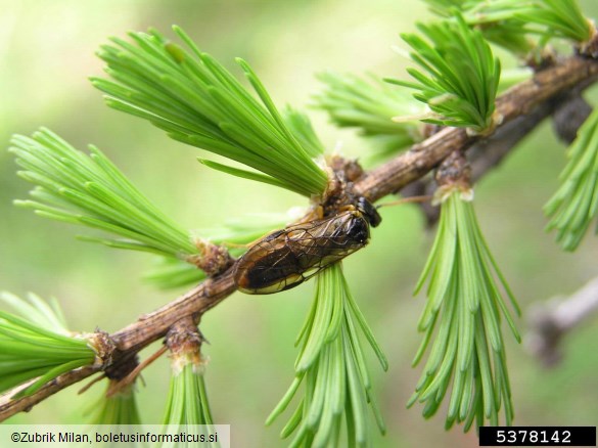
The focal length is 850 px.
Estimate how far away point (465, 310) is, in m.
0.062
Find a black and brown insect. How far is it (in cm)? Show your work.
Position in the image: (304, 250)
Edge pixels: (235, 283), (379, 215)
Apparent span = sqrt((379 - 235)**2 + (283 - 215)**2) = 159 px
Real span ~ 1.2 cm
Distance from the camera = focal length * real span / apparent span = 850 * 1.2 / 159 = 6.4 cm
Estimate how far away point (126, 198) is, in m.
0.063
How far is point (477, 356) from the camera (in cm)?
6.2
